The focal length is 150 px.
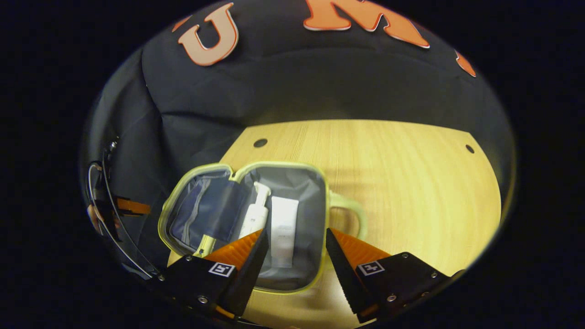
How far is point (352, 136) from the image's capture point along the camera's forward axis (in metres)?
0.439

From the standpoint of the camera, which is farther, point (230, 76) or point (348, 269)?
point (230, 76)

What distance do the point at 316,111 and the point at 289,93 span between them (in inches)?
4.94

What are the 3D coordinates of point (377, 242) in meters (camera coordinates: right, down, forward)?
(0.172, 0.143, 0.235)

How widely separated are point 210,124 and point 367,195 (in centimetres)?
60.8

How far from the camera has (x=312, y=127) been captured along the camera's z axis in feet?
1.680

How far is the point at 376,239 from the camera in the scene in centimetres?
24.0

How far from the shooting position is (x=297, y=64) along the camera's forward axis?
32.5 centimetres

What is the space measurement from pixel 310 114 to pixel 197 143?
482 millimetres

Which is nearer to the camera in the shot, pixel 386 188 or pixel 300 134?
pixel 386 188

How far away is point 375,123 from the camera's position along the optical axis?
1.490ft

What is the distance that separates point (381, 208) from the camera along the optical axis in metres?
0.277

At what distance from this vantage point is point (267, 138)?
0.538 meters

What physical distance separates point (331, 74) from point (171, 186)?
85.7 cm

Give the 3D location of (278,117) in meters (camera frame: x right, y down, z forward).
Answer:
(-0.045, -0.280, 0.555)

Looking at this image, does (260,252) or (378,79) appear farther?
(378,79)

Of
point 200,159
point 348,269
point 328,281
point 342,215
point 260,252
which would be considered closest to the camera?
point 348,269

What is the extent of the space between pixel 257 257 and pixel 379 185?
0.319 m

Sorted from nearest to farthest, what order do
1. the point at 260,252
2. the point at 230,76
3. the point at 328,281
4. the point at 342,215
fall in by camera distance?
1. the point at 260,252
2. the point at 328,281
3. the point at 342,215
4. the point at 230,76

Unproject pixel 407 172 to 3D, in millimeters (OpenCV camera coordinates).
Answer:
(311, -19, 310)

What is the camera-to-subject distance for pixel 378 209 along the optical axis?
0.914ft

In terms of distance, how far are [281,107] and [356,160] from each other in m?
0.352

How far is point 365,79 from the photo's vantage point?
1.045 ft
